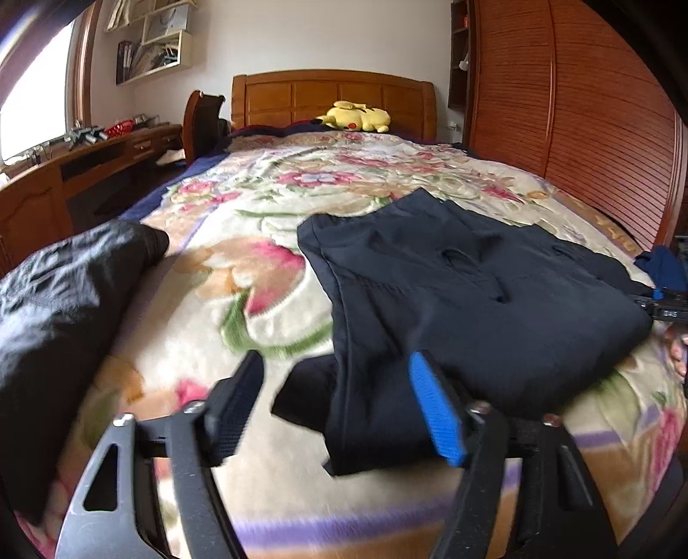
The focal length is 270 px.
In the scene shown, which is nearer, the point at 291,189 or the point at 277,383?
the point at 277,383

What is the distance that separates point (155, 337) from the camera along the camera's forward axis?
7.46 inches

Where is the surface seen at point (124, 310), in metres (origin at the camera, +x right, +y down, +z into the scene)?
(-0.217, 0.022, 0.206)

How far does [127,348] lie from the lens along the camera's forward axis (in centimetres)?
17.4

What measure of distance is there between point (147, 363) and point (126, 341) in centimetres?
4.5

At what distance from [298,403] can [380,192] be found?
1.604ft

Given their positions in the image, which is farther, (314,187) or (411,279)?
(314,187)

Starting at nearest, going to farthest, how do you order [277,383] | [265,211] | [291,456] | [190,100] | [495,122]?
[291,456]
[277,383]
[265,211]
[190,100]
[495,122]

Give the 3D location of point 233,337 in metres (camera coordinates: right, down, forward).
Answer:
(-0.083, 0.039, 0.200)

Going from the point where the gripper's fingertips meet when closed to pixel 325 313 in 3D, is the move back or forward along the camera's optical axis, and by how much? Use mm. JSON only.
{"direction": "forward", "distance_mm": 100}

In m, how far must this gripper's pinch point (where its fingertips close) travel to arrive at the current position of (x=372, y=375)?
0.025

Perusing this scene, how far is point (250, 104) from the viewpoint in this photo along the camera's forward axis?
1.402 meters

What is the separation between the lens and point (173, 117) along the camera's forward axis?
139.5 centimetres

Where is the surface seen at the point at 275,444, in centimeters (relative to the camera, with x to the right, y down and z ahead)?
(-3.4, 8.6, 12.7)

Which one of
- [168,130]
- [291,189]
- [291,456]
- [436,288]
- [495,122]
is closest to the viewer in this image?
[291,456]

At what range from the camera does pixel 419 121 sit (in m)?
1.594

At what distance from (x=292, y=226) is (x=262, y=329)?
205 millimetres

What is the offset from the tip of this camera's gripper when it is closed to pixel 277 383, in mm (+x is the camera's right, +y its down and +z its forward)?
(-39, 28, 36)

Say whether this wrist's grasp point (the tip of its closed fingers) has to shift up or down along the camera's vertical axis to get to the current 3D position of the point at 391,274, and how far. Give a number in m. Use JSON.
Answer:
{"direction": "up", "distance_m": 0.046}

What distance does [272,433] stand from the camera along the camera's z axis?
13.2cm

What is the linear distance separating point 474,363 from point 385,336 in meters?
0.059

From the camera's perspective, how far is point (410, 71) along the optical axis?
143.5cm

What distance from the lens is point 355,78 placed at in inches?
55.44

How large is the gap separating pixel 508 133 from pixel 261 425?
5.408 feet

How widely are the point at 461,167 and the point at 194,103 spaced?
45.92 inches

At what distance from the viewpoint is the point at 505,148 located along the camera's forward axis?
1.109 m

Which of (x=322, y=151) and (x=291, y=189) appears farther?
(x=322, y=151)
